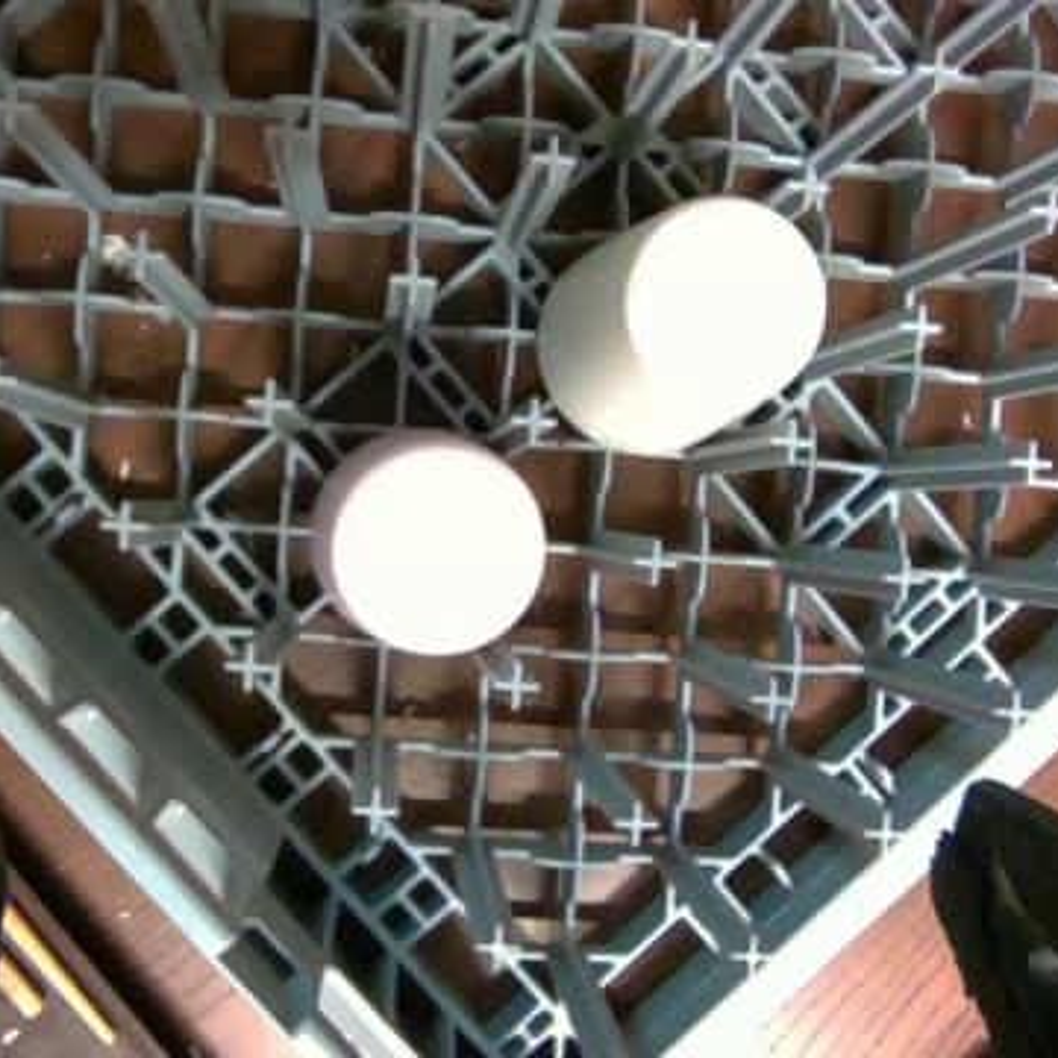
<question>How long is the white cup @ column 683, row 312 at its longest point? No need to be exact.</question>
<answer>around 9 cm</answer>
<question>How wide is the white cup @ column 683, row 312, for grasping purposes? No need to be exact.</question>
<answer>around 6 cm</answer>
